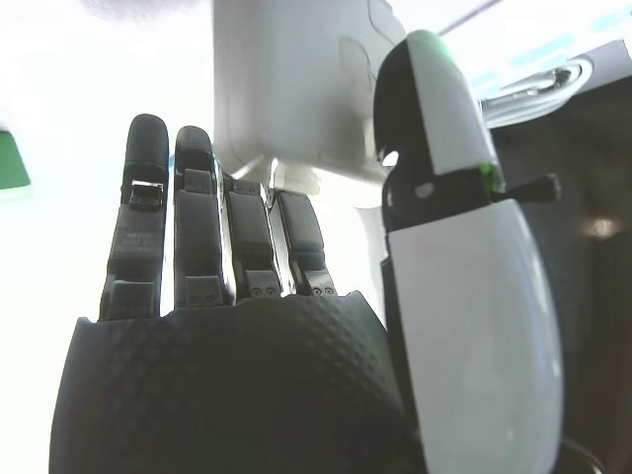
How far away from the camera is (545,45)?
161 mm
